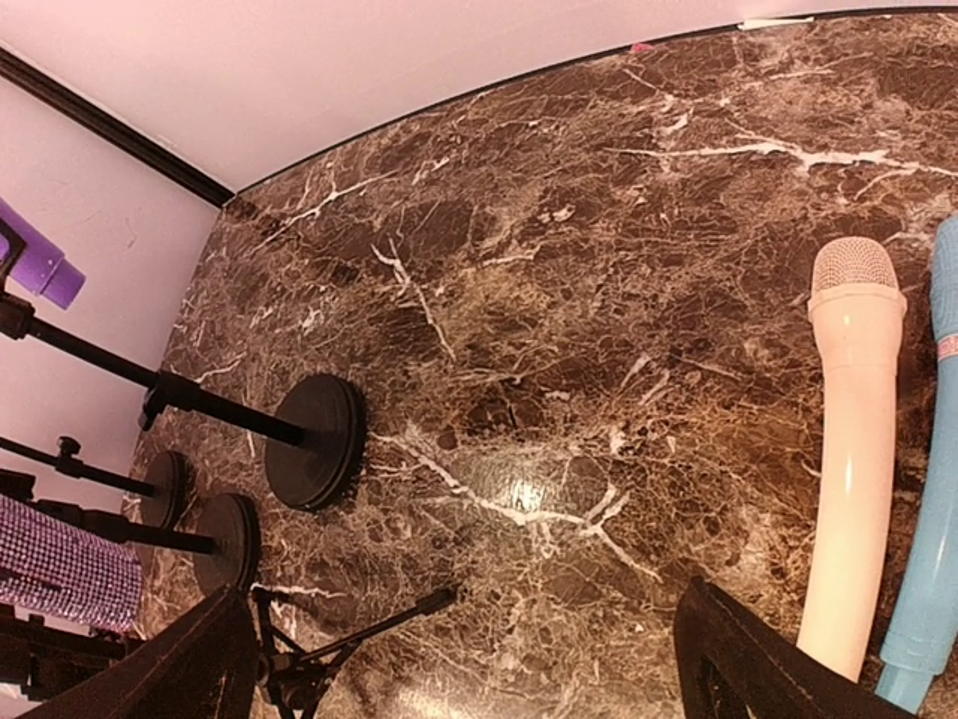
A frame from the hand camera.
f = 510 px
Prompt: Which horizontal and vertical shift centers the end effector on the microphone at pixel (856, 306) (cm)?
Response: 16.4 cm right, 3.4 cm up.

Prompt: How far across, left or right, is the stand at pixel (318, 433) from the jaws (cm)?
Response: 11.4 cm left.

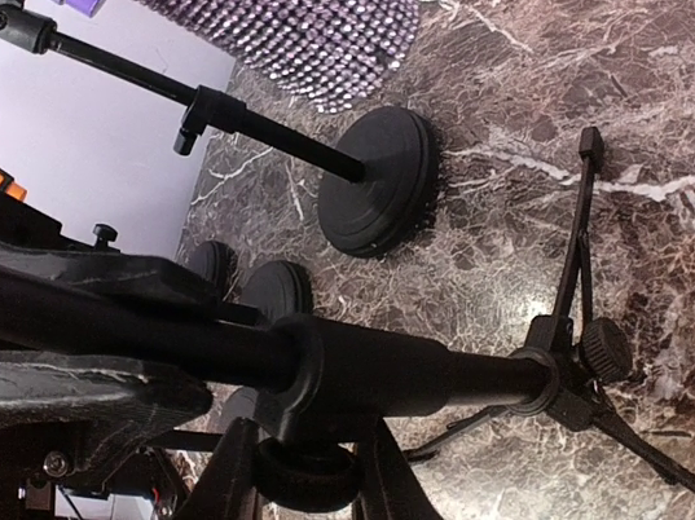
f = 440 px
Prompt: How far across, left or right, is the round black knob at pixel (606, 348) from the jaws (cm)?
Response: 9.7 cm right.

